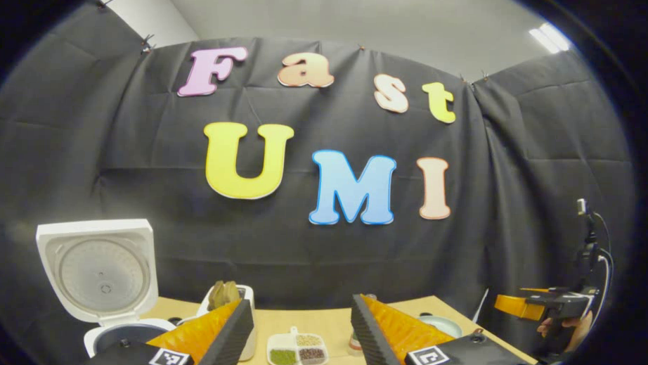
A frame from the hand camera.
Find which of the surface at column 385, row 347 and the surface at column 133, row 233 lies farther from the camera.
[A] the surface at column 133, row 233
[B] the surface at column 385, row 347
[A] the surface at column 133, row 233
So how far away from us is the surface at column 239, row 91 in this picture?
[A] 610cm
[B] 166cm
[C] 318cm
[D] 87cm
[D] 87cm
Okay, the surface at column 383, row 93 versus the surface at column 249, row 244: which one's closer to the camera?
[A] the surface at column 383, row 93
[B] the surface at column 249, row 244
[B] the surface at column 249, row 244
